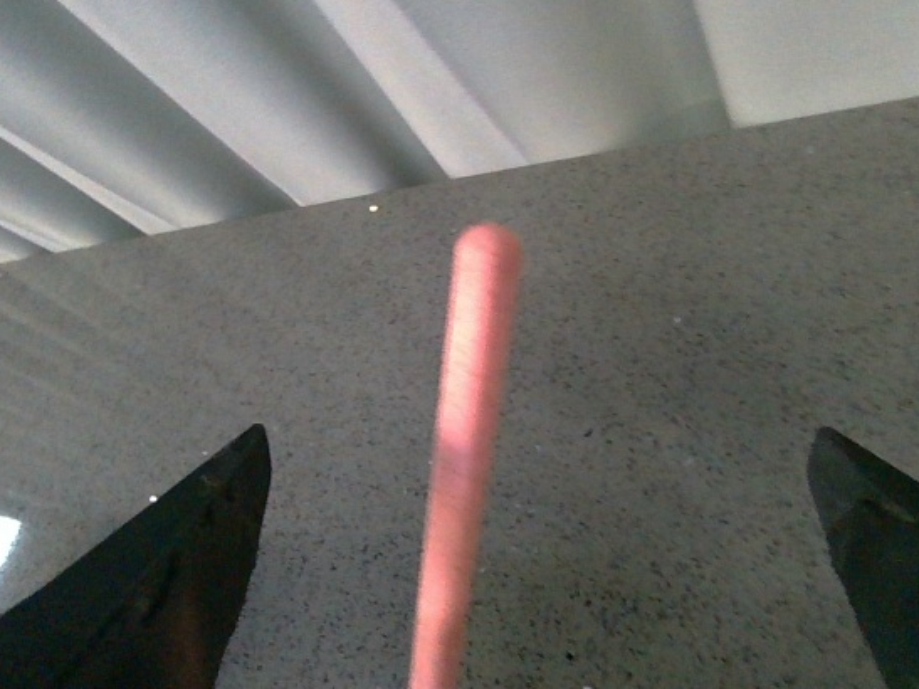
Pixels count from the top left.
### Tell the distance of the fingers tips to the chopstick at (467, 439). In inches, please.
0.3 inches

